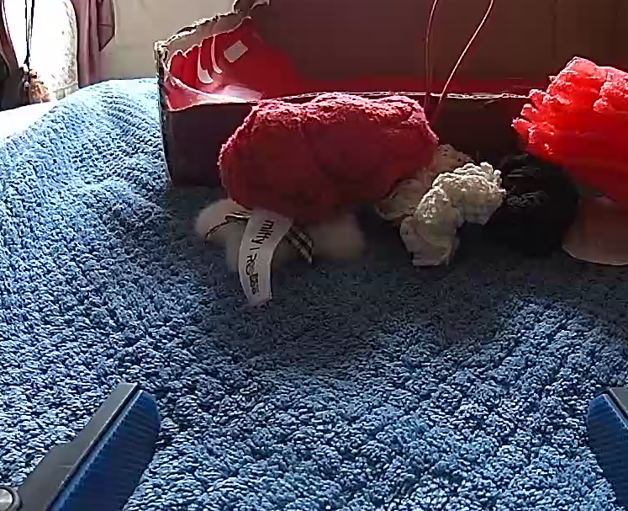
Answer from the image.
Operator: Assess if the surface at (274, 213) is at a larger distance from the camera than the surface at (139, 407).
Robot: Yes.
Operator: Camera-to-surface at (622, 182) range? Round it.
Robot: Its depth is about 6 inches.
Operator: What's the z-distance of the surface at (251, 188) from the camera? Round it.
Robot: The surface at (251, 188) sits about 6 inches away.
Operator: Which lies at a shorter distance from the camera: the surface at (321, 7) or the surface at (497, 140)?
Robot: The surface at (497, 140), by the look of it.
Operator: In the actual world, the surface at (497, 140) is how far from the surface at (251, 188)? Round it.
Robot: Around 4 inches.
